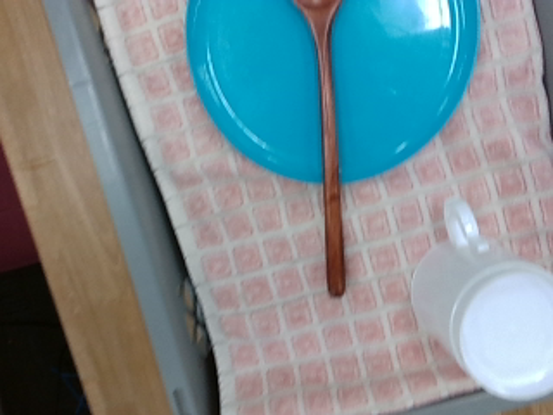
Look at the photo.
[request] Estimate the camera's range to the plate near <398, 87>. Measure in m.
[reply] 0.330 m.
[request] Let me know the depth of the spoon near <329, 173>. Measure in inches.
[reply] 13.0 in.
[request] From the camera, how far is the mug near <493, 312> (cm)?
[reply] 26.9 cm.
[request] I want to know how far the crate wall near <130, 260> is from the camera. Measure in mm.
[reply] 328 mm.
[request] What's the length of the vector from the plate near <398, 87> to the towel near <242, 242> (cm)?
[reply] 14.3 cm.
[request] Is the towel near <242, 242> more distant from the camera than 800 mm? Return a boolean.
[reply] False
